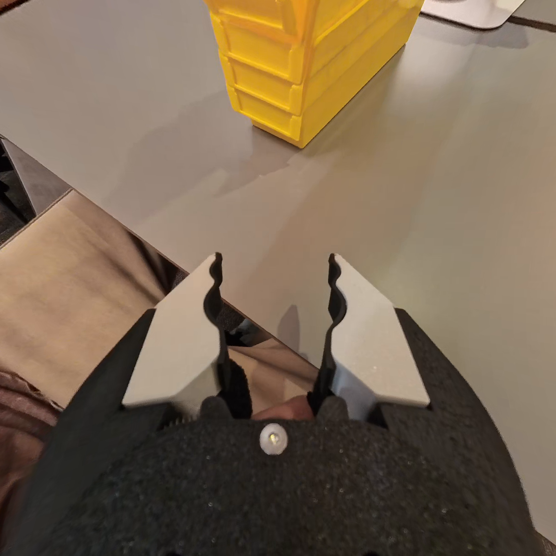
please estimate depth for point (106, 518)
40 mm
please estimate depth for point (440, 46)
338 mm
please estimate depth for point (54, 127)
321 mm
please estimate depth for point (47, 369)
234 mm
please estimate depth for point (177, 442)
49 mm
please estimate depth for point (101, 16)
430 mm
